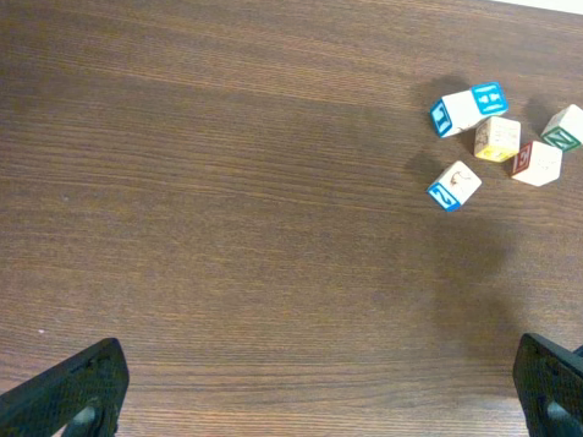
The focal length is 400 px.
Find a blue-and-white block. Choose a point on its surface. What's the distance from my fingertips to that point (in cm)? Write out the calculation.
Where the fingertips would meet: at (320, 358), depth ≈ 9.5 cm
Blue-and-white block: at (462, 108), depth ≈ 37.1 cm
Forward = object depth − fingertip depth = 37.1 − 9.5 = 27.6 cm
Right of the fingertips ≈ 13.1 cm
Down from the fingertips ≈ -13.6 cm
Distance = √(forward² + right² + down²) = √(27.6² + 13.1² + (-13.6)²) = 33.4 cm
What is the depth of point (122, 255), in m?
0.331
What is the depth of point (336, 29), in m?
0.406
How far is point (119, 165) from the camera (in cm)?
34.6
